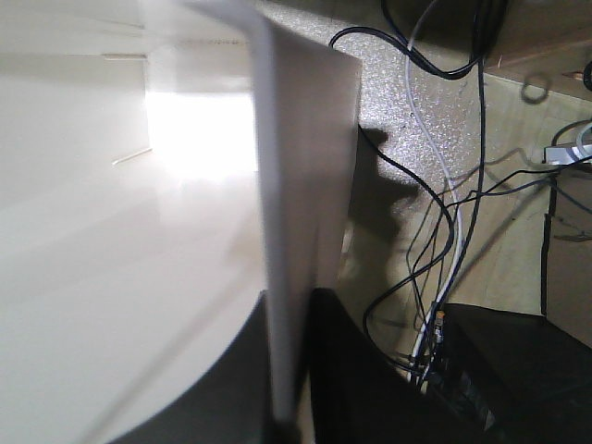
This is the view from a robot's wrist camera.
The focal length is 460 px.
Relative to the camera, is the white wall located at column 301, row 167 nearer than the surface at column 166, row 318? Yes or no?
yes
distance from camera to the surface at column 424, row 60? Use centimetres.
The depth is 77.0 cm.
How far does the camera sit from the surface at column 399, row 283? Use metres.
Close to 0.833 m.
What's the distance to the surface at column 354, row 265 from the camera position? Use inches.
I'd estimate 32.8 in.
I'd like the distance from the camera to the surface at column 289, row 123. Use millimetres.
It's 92 mm away.
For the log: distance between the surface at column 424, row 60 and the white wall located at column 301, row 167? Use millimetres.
Just about 733 mm.
